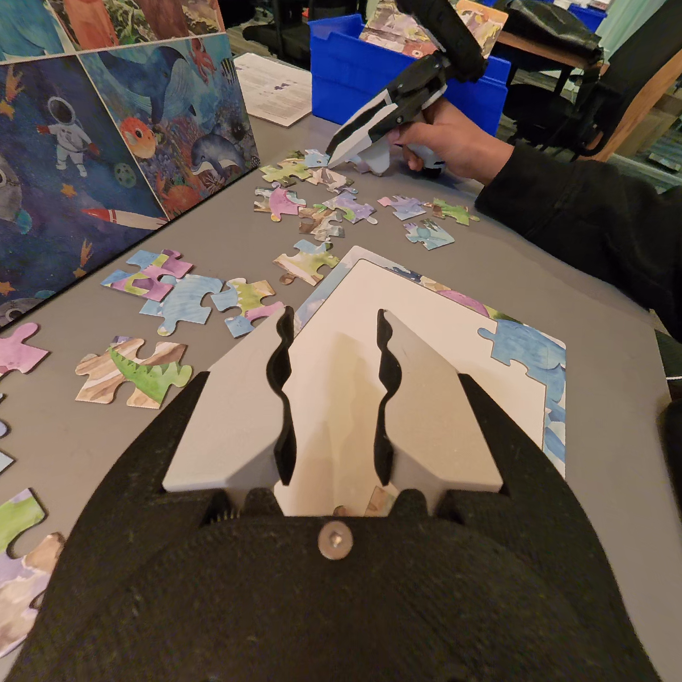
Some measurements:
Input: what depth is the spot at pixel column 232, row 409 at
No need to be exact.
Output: 3 inches
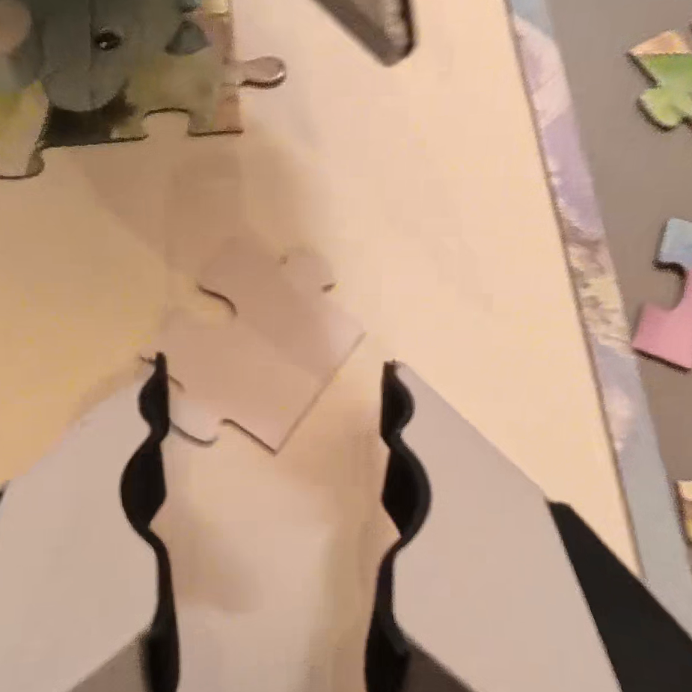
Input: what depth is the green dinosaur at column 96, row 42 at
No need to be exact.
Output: 8 inches
